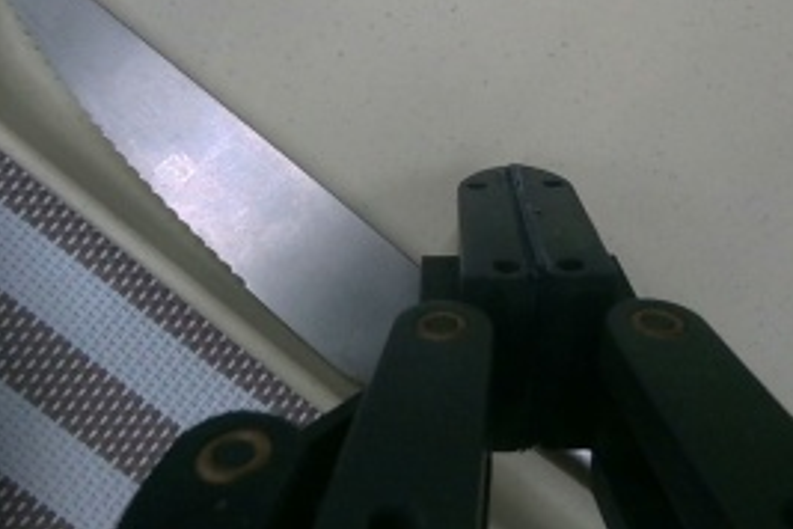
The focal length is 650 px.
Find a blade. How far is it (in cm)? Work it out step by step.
Location: (319, 265)
Opposite edges: (148, 182), (215, 103)
Span in the image = sqrt((215 - 148)**2 + (182 - 103)**2) = 104 px
Physical span ~ 1.8 cm
Distance = focal length * physical span / span in the image = 650 * 1.8 / 104 = 11.2 cm
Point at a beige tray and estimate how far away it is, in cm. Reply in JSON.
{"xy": [735, 19], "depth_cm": 12.9}
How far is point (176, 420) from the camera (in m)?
0.113
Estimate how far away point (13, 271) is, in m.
0.112
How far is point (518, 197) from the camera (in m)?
0.093
